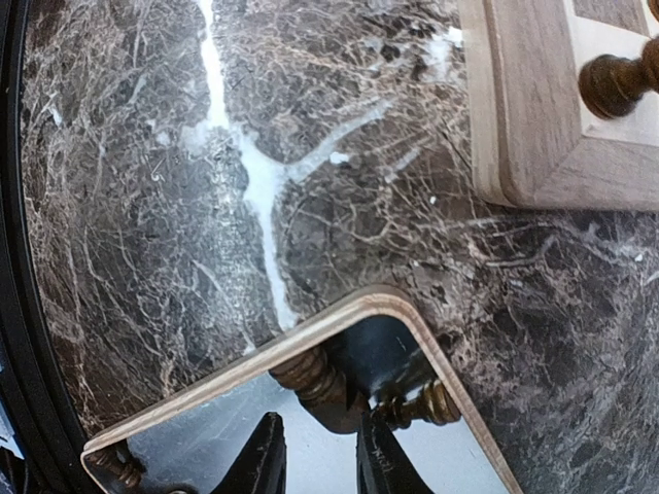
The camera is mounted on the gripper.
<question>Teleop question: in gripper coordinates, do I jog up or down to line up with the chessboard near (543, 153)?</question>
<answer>Up.</answer>
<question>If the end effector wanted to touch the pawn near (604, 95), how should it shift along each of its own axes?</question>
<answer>Right by 0.067 m; up by 0.094 m; forward by 0.007 m.</answer>
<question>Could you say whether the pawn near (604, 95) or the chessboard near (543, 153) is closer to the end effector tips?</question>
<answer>The chessboard.</answer>
